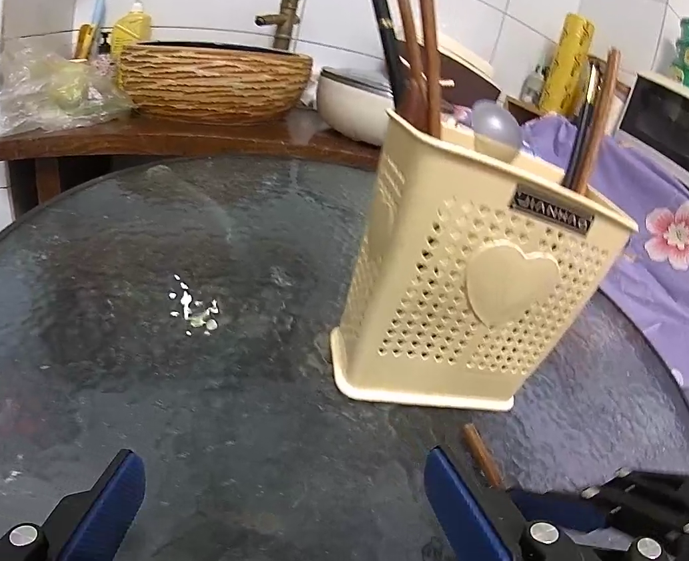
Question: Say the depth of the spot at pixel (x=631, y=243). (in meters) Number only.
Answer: 0.726

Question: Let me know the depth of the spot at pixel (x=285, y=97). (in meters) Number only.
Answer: 0.703

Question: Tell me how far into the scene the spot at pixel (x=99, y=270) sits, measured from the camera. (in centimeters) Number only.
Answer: 27.9

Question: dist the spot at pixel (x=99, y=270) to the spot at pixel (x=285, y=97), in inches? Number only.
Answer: 21.4

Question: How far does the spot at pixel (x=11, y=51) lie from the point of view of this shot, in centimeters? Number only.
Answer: 45.7

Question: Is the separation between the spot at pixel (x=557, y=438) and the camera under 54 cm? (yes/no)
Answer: yes

